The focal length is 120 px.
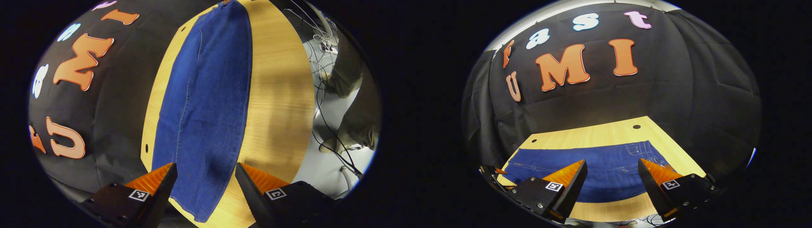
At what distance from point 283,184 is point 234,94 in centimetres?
18.4

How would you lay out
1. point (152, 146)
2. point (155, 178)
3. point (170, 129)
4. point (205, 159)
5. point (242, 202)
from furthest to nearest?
point (152, 146) > point (170, 129) > point (205, 159) > point (242, 202) > point (155, 178)

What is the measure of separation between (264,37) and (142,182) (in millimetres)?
335

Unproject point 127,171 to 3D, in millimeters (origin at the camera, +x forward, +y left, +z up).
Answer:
(611, 540, -456)

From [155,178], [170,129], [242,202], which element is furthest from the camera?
[170,129]

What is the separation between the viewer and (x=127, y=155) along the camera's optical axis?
2.097 feet

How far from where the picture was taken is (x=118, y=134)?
1.970 ft

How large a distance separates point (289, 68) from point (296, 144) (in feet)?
0.430

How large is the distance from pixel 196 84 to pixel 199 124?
12.8cm

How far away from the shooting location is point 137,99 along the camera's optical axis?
2.232 feet

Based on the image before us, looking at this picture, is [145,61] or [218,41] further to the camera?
[145,61]

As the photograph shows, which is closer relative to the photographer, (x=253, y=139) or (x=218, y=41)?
(x=253, y=139)

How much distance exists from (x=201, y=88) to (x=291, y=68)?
218 millimetres

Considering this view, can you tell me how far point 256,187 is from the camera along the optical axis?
3.17 inches

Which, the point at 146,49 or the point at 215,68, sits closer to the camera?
the point at 215,68

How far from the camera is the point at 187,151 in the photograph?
0.293m

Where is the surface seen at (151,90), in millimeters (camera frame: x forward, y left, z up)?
(738, 353, 184)

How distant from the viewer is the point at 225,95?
0.231 m

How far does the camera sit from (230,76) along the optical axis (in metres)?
0.229

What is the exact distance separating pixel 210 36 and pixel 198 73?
16.5cm

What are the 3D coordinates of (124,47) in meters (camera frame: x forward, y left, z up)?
(0.518, 0.511, 0.492)

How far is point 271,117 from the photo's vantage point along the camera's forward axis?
15.4 cm

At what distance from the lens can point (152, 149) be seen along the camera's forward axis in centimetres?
53.8
